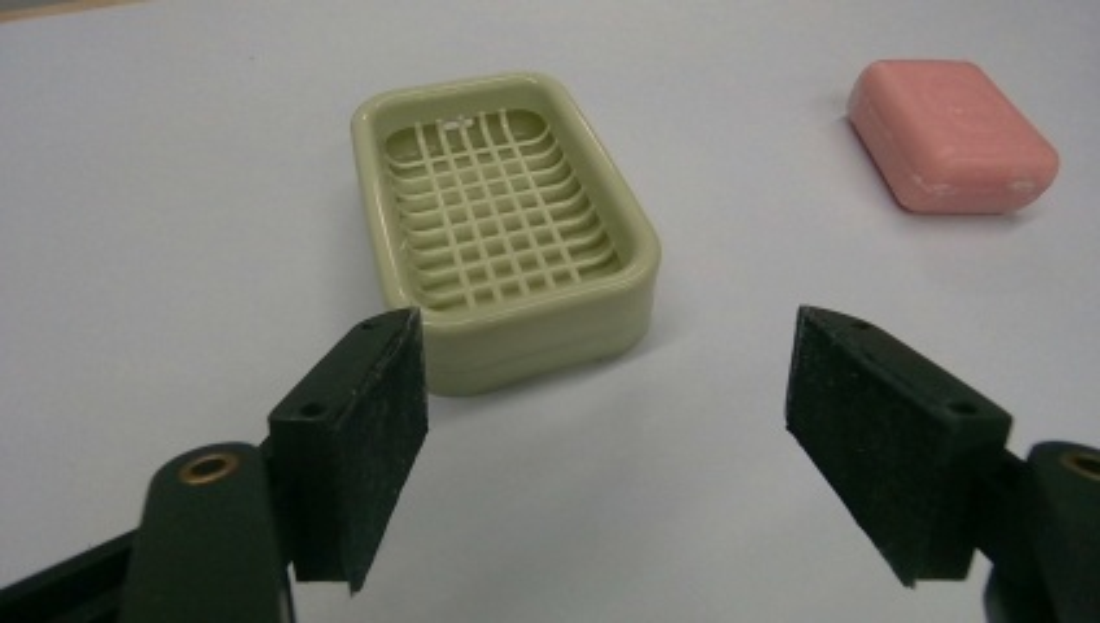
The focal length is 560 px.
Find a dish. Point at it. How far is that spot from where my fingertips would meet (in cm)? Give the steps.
Where the fingertips would meet: at (601, 344), depth ≈ 11.2 cm
Dish: at (502, 219), depth ≈ 19.7 cm
Ahead = object depth - fingertip depth = 19.7 - 11.2 = 8.5 cm
Right of the fingertips ≈ -2.7 cm
Down from the fingertips ≈ -3.9 cm
Distance = √(ahead² + right² + down²) = √(8.5² + (-2.7)² + (-3.9)²) = 9.7 cm
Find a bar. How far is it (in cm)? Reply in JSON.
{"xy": [950, 133], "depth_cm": 21.7}
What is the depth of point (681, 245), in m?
0.21
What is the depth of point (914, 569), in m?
0.07
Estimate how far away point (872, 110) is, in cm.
24.2
